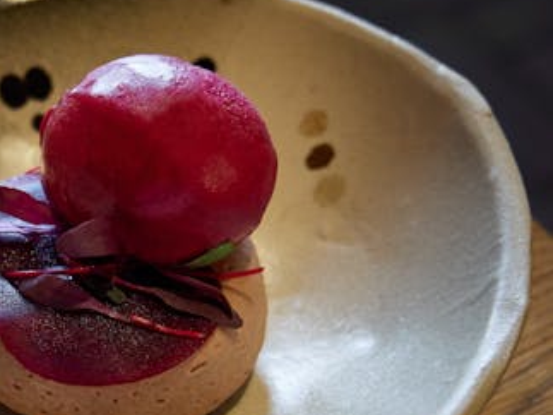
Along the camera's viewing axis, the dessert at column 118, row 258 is 0.494 m out.
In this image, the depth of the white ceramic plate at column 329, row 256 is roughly 0.555 m.
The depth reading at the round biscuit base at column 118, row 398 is 0.487 m.
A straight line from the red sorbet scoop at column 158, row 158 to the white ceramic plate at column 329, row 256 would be 0.096 m long.
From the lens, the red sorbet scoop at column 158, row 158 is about 0.475 m away.
